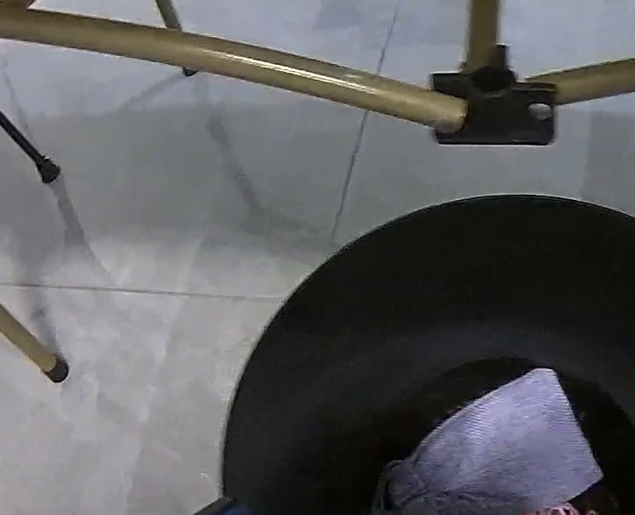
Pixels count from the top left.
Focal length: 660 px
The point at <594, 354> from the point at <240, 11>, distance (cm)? 73.9 centimeters
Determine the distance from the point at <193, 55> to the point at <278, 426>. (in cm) 15.2 centimeters
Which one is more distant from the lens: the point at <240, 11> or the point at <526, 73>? the point at <240, 11>
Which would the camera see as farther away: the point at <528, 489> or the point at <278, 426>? the point at <528, 489>
